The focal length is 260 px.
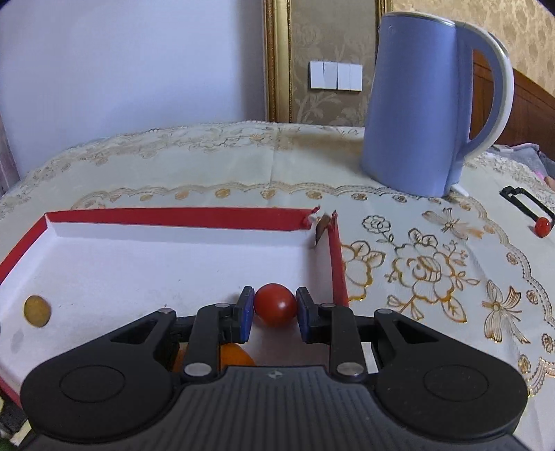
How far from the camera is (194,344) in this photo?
6.8 cm

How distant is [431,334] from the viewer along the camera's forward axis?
0.220ft

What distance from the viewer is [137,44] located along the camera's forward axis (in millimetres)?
617

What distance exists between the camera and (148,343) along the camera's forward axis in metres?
0.064

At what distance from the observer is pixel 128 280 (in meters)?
0.188

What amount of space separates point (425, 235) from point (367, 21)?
758 millimetres

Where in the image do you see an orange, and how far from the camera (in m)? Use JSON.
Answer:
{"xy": [233, 357], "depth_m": 0.101}

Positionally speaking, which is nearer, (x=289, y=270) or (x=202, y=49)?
(x=289, y=270)

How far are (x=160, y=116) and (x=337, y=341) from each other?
3.070 ft

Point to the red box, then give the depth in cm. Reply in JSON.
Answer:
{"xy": [173, 218], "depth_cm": 21.3}

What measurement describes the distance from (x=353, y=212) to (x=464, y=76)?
0.713ft

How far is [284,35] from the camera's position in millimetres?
593

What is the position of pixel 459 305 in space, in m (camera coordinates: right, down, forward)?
(0.145, 0.058, 0.160)

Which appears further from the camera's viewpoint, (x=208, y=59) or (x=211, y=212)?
(x=208, y=59)

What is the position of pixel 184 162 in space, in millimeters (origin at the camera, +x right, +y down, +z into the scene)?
(-141, -108, 379)

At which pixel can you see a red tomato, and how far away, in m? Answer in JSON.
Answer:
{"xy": [276, 305], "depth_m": 0.125}

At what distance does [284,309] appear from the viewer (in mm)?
125

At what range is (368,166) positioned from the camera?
1.077ft

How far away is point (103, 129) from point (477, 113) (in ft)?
4.700

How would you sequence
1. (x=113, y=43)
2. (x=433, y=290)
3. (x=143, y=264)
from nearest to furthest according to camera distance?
1. (x=433, y=290)
2. (x=143, y=264)
3. (x=113, y=43)

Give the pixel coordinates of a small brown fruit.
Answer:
(37, 311)

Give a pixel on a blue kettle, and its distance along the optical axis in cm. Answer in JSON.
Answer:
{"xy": [428, 103], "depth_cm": 22.7}
